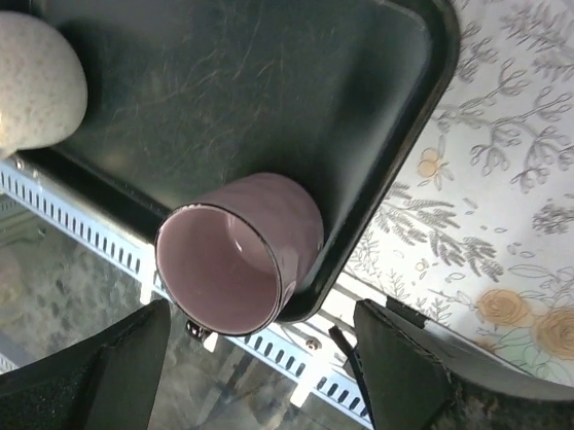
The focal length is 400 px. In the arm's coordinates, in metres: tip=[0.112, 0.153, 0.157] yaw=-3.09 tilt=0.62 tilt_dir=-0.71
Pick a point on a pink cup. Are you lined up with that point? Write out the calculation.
Pink cup: pixel (236, 249)
Going straight down, the gripper lands at: (362, 194)
Error right in the picture ≈ -0.094 m
Error up in the picture ≈ -0.057 m
Picture right, in the arm's axes = (cos(yaw), sin(yaw)) = (cos(-3.09), sin(-3.09)) = (-0.999, -0.052)
Picture up, in the arm's axes = (-sin(yaw), cos(yaw)) = (0.052, -0.999)
Move = error right × picture right + error up × picture up = -0.094 × (-0.999, -0.052) + (-0.057) × (0.052, -0.999) = (0.091, 0.062) m
Goal = tip + move = (0.112, 0.153) + (0.091, 0.062) = (0.203, 0.215) m
Distance to move = √(0.091² + 0.062²) = 0.110 m
Lined up (within 0.02 m)? 0.110 ≥ 0.02, so no
